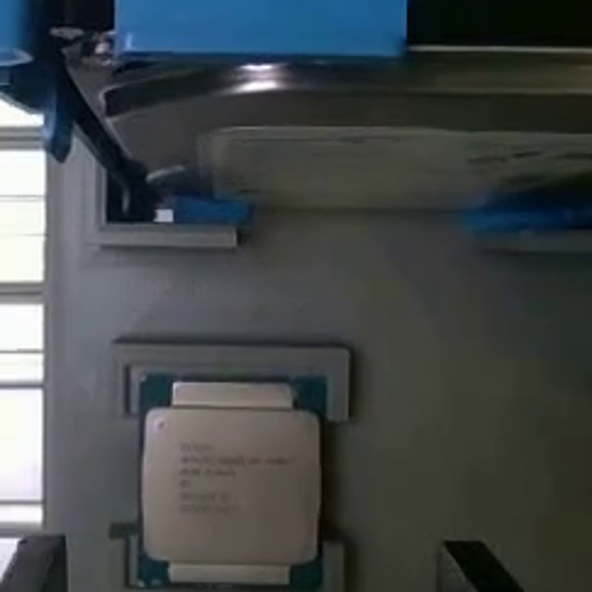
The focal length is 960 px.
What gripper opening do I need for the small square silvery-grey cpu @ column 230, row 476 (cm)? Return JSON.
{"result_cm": 4.2}

